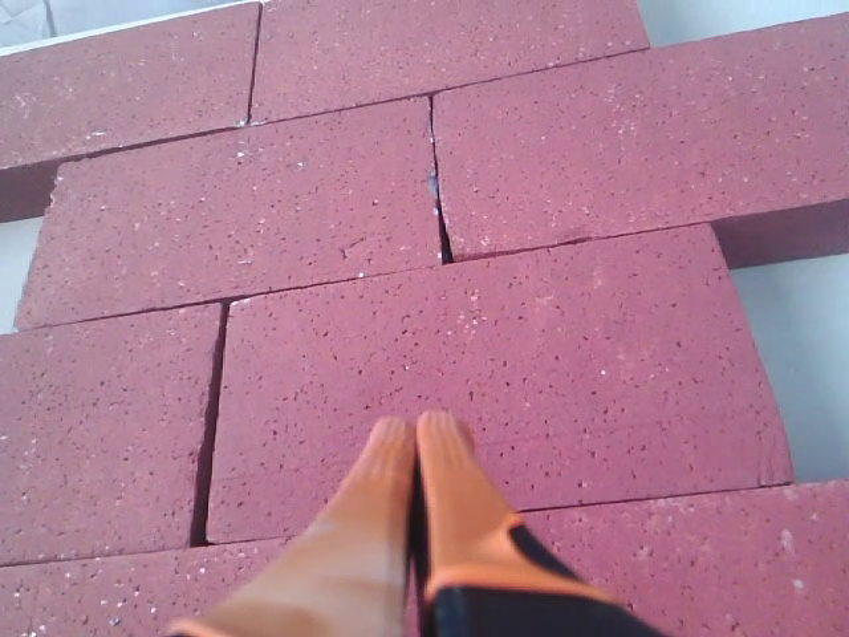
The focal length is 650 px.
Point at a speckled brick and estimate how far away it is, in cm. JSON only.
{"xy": [600, 365], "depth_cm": 28.4}
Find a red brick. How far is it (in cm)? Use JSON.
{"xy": [349, 53], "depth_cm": 42.7}
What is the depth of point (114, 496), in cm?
30.4
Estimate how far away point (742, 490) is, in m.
0.248
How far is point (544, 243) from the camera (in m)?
0.322
